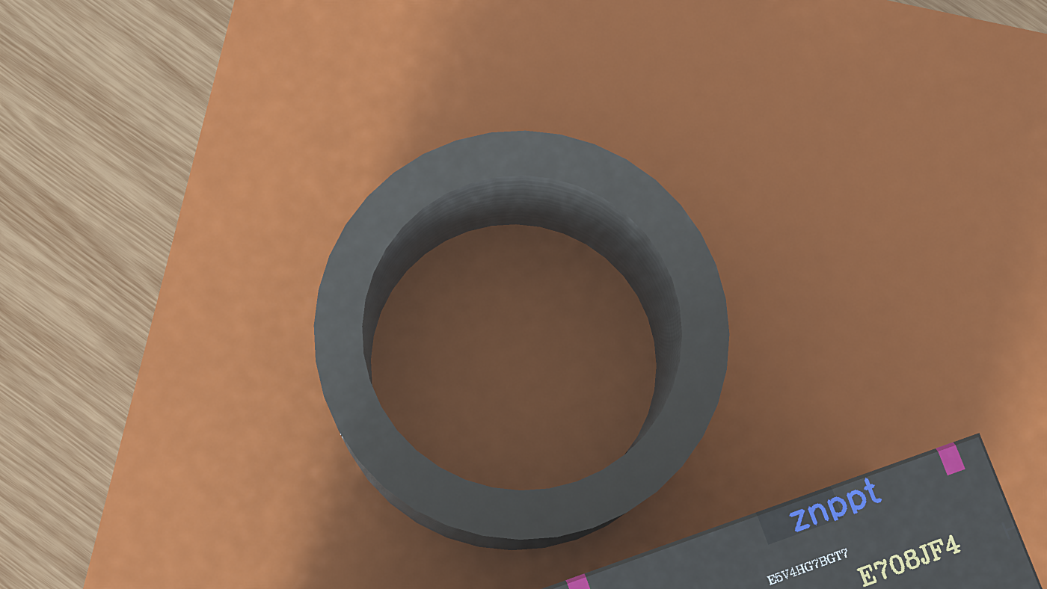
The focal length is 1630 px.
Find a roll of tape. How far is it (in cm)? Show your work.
Location: (576, 208)
Endpoints: (348, 450), (692, 221)
Size in the image = √((692 − 348)² + (450 − 221)²) = 413 px
Real size ≈ 9.9 cm
Distance = focal length × real size / size in the image = 1630 × 9.9 / 413 = 39.1 cm
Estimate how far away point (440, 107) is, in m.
0.447
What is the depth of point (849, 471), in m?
0.432
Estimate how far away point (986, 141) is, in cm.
45.2
